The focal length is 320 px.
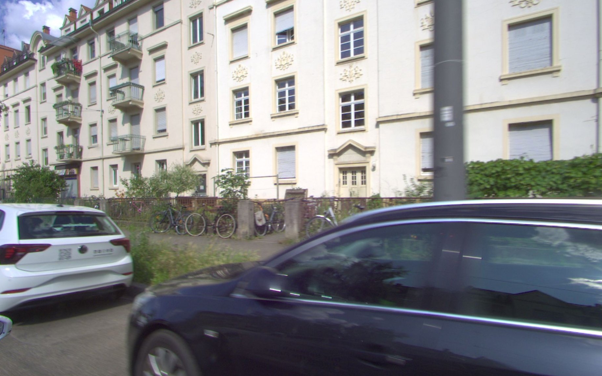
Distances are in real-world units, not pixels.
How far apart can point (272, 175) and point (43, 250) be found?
12524mm

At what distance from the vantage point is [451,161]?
3438mm

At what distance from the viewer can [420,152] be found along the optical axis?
12571mm

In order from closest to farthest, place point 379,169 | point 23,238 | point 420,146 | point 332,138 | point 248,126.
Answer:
1. point 23,238
2. point 420,146
3. point 379,169
4. point 332,138
5. point 248,126

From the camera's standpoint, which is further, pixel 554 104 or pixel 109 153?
pixel 109 153

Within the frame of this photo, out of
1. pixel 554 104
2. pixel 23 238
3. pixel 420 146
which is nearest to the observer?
pixel 23 238

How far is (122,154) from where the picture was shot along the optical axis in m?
23.1

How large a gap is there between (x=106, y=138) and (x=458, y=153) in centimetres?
2697

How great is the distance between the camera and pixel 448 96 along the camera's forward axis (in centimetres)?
328

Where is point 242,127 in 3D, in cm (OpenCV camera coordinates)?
(-310, -311, 1720)

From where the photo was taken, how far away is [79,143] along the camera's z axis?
2751 centimetres

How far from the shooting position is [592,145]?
9.89 metres

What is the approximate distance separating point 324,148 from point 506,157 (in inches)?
274

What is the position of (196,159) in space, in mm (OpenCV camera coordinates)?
(-6216, -1649, 19167)

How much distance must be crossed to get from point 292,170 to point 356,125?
4252 millimetres

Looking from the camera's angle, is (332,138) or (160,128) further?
(160,128)

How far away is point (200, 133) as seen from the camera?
759 inches

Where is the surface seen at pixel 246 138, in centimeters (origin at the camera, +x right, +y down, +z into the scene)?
(-285, -249, 1696)

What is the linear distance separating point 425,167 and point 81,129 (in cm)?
2710

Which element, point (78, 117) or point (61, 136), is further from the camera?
point (61, 136)

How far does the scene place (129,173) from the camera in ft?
74.7

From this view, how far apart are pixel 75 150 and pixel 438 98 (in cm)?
3157

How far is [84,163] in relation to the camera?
86.0 ft
